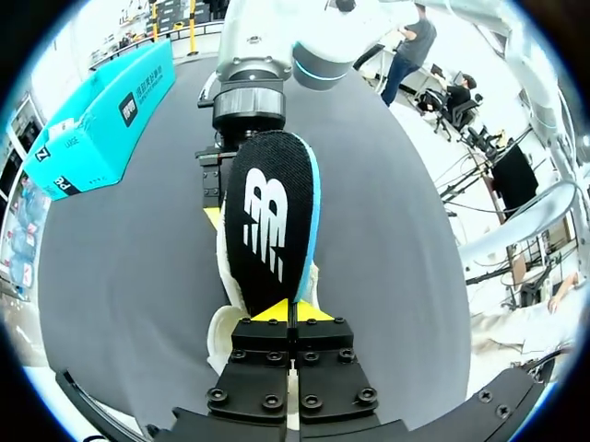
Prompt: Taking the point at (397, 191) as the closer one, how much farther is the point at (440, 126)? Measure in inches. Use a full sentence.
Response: The difference in camera distance, the point at (440, 126) minus the point at (397, 191), is 81 inches.

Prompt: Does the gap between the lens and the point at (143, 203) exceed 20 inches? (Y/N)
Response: N.

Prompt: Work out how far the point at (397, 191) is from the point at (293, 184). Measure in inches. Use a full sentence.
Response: The direct distance between the point at (397, 191) and the point at (293, 184) works out to 13 inches.

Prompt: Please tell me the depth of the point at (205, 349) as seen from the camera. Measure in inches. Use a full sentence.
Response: The point at (205, 349) has a depth from the camera of 7 inches.

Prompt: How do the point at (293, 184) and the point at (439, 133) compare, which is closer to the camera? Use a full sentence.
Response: Out of the point at (293, 184) and the point at (439, 133), closest to the camera is the point at (293, 184).

